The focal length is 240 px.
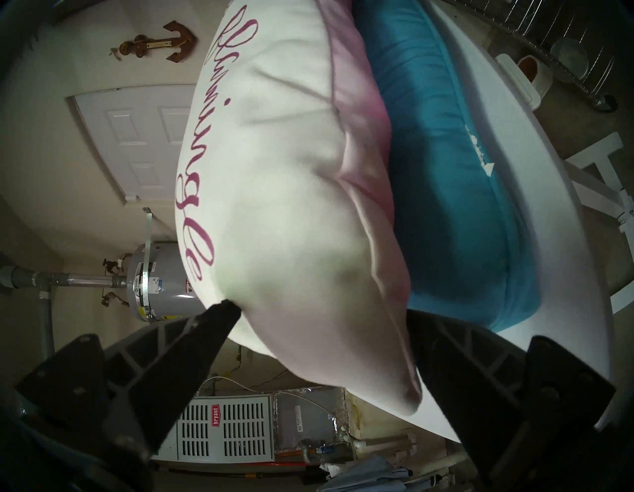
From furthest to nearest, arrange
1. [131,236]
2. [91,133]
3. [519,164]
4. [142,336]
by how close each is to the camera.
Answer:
[131,236]
[91,133]
[519,164]
[142,336]

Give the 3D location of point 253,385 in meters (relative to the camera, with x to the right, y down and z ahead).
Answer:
(-0.505, 1.159, 1.872)

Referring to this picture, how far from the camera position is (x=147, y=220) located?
1627mm

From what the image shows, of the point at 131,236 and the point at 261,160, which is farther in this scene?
the point at 131,236

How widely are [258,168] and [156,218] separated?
6.464 feet

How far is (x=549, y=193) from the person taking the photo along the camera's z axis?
0.12 metres

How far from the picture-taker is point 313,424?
4.427 ft

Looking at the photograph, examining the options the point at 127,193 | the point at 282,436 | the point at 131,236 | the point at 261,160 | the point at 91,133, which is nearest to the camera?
the point at 261,160

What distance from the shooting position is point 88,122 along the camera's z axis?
96.3 cm

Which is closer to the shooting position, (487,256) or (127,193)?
(487,256)

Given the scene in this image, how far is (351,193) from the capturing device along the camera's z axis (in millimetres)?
91

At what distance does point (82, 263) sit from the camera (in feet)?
6.62

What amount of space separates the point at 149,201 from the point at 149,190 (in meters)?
0.12

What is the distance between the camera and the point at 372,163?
0.11 m

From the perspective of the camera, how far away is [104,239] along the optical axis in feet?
5.94

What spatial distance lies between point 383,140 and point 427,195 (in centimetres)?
3.9

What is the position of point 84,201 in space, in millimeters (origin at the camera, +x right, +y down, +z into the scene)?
(-1595, -292, 1397)

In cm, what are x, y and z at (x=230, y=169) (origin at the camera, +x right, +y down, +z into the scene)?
(-4.1, -3.6, 11.4)

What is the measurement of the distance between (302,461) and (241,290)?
189.6 centimetres

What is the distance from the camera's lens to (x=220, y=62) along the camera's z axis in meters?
0.17

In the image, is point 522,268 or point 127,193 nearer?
point 522,268

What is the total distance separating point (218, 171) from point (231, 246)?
0.04 meters

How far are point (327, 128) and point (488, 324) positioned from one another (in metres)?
0.12
